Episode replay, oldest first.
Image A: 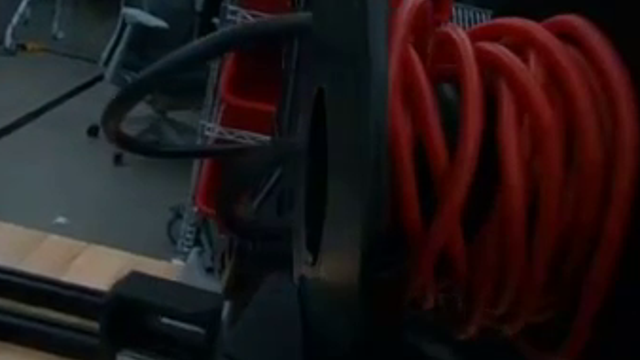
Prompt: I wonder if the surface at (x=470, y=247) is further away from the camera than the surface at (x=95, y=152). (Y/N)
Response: N

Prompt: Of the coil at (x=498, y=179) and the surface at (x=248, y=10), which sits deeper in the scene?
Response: surface at (x=248, y=10)

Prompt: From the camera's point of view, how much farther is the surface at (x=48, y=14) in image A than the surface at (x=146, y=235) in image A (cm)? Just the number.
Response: 231

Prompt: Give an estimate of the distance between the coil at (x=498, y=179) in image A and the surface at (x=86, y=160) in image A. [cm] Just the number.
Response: 289

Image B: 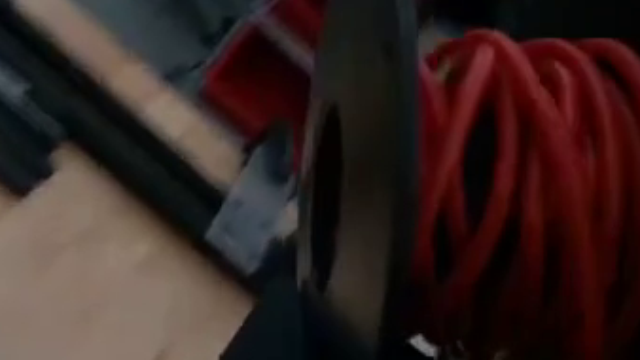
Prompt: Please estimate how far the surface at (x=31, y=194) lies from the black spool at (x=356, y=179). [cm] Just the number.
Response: 35

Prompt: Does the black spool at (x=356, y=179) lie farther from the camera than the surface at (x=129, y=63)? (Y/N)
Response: N

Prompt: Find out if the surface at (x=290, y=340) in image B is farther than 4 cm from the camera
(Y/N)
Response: Y

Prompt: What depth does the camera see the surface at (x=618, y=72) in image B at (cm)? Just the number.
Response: 9

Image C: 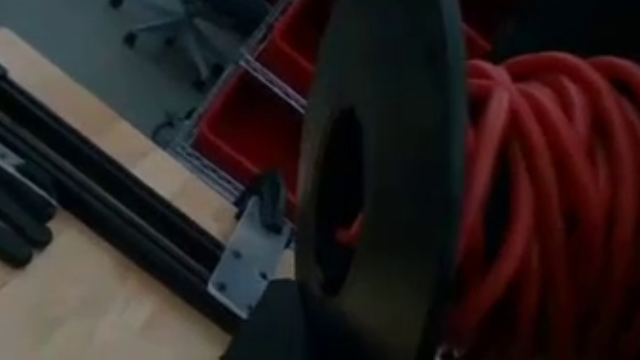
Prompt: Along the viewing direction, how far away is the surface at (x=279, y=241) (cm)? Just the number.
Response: 59

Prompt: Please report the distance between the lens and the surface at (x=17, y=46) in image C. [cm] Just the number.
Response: 58

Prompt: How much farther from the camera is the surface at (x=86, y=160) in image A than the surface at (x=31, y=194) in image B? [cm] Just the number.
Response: 237

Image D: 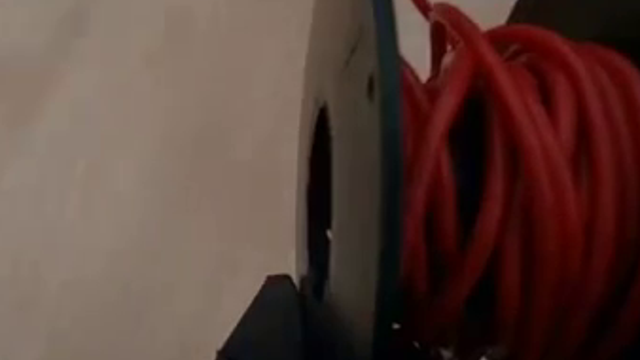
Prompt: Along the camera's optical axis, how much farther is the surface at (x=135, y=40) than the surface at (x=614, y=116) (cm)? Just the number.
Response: 16

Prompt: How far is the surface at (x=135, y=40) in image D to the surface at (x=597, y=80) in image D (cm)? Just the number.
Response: 20

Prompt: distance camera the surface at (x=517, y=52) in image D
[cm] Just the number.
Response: 9

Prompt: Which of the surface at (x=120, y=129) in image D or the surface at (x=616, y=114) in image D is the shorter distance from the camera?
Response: surface at (x=616, y=114) in image D

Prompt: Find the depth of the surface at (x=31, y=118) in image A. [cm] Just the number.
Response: 309

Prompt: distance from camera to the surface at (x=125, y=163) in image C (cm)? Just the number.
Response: 55

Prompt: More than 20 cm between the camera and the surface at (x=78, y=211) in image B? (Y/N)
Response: Y

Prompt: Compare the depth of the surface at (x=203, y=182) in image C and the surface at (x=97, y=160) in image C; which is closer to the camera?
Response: surface at (x=97, y=160) in image C

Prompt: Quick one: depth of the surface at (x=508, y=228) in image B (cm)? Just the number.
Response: 9

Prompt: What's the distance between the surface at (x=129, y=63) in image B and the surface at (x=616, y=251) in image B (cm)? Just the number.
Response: 57

